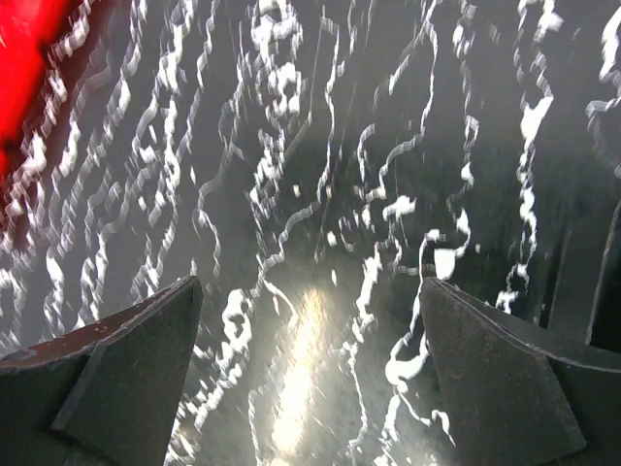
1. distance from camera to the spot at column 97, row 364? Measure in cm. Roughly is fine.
8 cm.
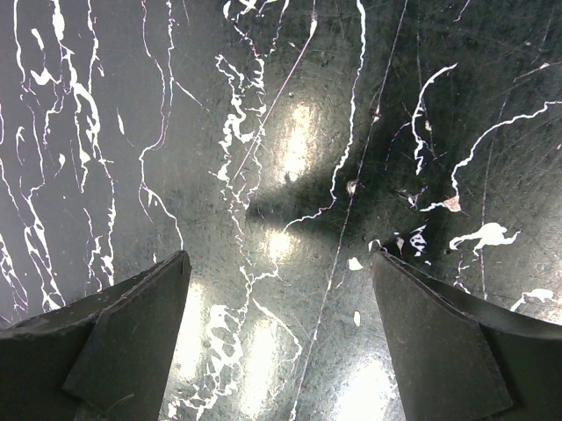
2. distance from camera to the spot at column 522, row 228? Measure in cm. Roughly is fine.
13 cm.
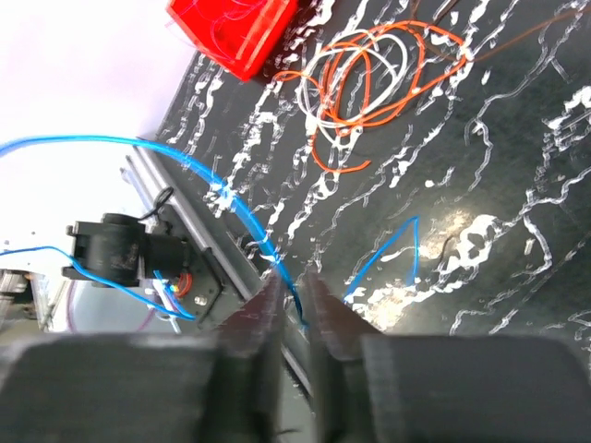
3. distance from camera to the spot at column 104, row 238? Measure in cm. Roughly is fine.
41 cm.
